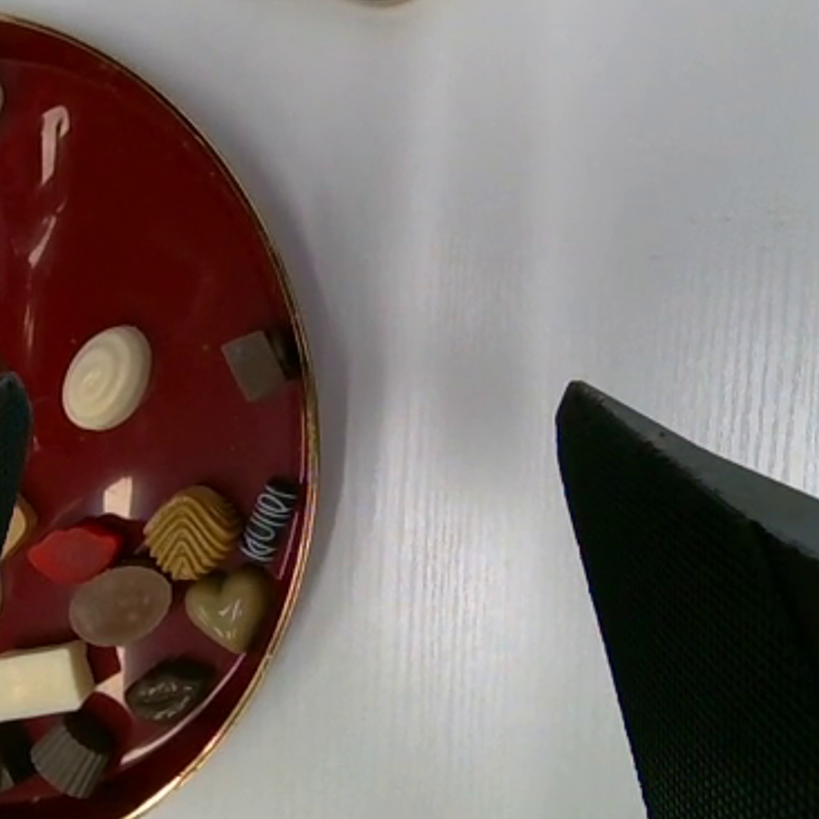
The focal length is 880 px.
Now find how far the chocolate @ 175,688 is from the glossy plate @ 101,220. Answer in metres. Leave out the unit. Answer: 0.162
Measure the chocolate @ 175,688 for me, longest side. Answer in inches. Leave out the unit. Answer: 1.1
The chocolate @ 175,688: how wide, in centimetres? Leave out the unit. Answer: 1.9
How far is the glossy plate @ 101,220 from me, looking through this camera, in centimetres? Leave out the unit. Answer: 31.3
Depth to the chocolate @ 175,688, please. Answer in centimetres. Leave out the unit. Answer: 29.1
